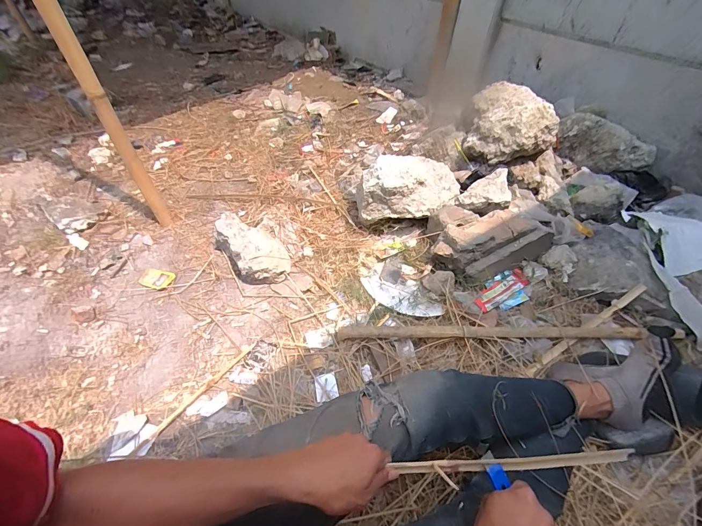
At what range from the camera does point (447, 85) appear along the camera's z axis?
1.77 meters

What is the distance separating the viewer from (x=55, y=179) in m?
1.30

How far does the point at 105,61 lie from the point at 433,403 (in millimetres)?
2483

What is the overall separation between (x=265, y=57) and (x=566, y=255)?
220.1cm

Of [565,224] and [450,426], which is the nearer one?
[450,426]

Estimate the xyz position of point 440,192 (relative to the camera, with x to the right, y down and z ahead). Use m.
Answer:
(0.313, -0.245, 1.158)

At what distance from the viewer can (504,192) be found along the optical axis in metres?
1.11

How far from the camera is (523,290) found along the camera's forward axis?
3.260 feet

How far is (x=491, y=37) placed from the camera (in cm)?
149.7

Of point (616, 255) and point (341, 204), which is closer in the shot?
point (616, 255)

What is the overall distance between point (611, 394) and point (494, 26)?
1525 mm

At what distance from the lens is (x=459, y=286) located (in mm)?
1004

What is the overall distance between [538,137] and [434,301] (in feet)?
2.36

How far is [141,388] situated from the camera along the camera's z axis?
0.85 m

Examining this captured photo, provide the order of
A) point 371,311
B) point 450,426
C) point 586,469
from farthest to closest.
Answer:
point 371,311 > point 586,469 > point 450,426

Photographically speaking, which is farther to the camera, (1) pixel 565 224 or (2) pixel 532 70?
(2) pixel 532 70

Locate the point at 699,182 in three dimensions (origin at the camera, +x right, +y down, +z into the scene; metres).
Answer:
(1.245, -0.287, 1.181)

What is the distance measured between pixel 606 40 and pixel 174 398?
184.1cm

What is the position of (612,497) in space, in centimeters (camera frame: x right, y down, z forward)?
(51.2, 45.9, 64.7)

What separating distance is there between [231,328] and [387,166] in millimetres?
709

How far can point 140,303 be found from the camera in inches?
39.86

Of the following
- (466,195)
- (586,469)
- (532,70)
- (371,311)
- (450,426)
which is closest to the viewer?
(450,426)

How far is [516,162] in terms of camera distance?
1.27m
